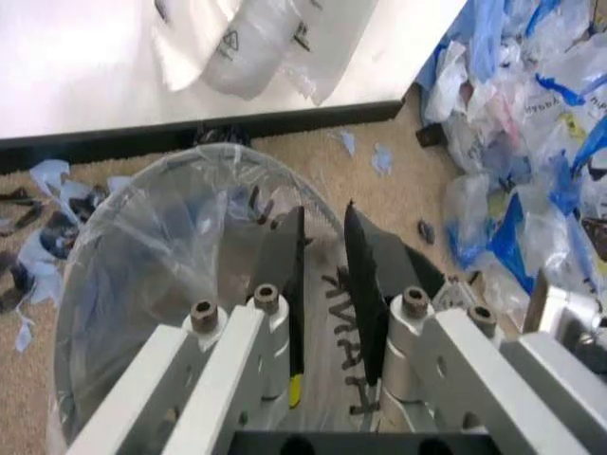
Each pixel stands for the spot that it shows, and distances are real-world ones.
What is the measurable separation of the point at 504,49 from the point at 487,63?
7.0cm

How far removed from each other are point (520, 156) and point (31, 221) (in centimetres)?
97.3

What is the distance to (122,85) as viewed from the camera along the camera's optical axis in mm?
437

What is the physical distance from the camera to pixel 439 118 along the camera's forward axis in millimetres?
854

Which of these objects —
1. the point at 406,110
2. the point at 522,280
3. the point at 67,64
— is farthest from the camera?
the point at 406,110

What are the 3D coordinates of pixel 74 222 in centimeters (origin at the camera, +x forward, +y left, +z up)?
(44.5, 33.2, 0.6)

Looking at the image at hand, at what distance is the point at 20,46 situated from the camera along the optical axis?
0.351 m

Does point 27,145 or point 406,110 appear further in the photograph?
point 406,110

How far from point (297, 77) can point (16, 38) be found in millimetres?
347

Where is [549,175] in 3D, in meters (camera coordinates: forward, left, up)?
(0.672, -0.544, 0.086)

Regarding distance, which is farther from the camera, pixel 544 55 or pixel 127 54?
pixel 544 55

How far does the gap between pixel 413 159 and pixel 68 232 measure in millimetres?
774

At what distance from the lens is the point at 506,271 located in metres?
0.709

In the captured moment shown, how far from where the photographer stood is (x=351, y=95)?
0.707 metres

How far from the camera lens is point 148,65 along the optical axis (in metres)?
0.433

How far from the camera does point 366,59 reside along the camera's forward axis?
63.7 cm

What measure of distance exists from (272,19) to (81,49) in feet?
0.789

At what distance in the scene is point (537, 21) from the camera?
0.825m

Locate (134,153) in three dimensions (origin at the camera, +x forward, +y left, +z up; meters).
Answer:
(0.512, 0.281, 0.094)

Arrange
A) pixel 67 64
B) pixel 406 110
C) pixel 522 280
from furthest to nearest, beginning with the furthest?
pixel 406 110 > pixel 522 280 > pixel 67 64

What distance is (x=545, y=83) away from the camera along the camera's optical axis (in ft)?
2.525

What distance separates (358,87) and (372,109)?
101 millimetres
